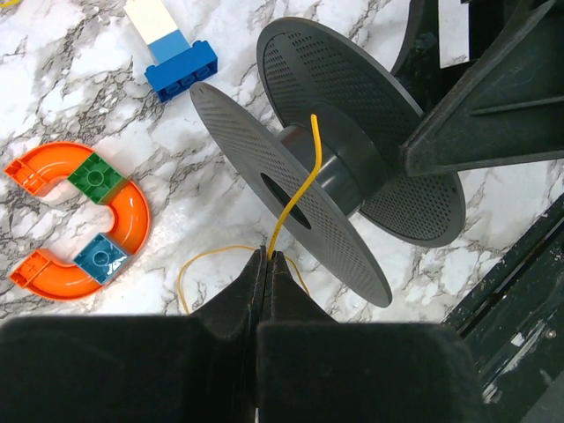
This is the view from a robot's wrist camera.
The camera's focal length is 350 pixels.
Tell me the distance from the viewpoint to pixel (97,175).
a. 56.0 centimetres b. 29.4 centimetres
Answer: b.
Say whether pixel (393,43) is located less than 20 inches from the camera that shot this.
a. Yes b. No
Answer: a.
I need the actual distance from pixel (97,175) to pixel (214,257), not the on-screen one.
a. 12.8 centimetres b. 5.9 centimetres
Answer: a.
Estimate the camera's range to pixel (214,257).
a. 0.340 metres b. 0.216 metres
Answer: a.
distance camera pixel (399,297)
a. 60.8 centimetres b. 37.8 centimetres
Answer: b.
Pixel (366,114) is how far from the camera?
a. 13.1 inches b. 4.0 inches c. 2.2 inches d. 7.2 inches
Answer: d.
